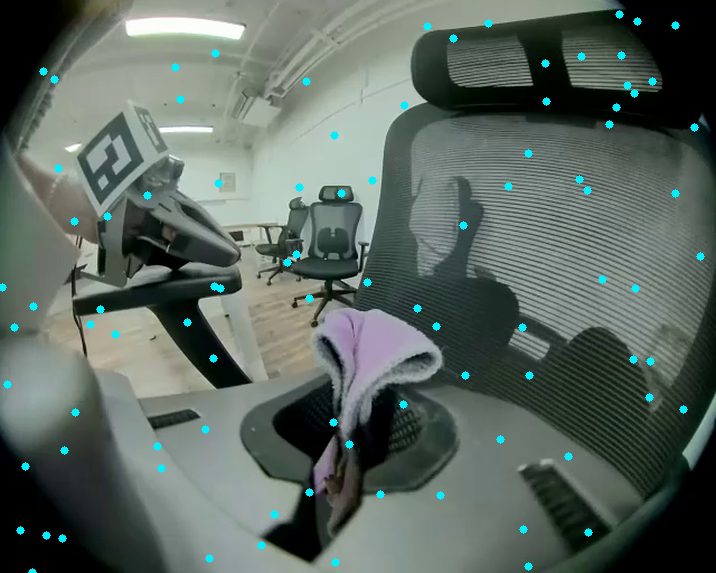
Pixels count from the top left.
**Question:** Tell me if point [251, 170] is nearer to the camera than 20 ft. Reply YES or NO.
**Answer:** YES

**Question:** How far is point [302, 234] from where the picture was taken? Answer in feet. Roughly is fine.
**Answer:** about 7 ft

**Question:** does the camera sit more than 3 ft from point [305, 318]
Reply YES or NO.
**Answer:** YES

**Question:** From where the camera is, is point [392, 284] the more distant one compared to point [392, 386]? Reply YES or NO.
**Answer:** YES

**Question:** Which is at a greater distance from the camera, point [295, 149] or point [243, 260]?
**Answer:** point [243, 260]

